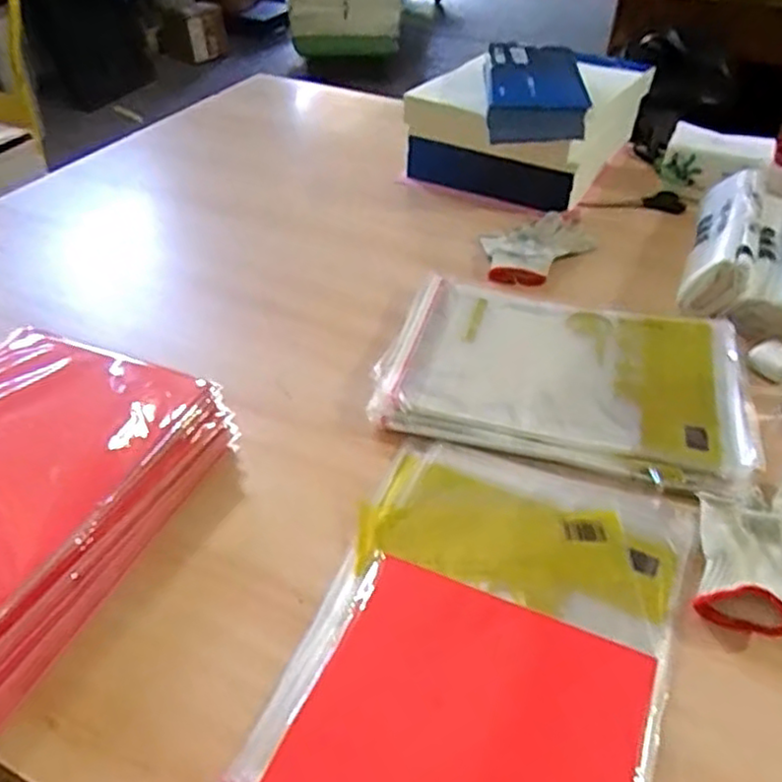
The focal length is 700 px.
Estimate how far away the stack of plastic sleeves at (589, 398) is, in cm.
71.8
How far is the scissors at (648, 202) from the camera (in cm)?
104.9
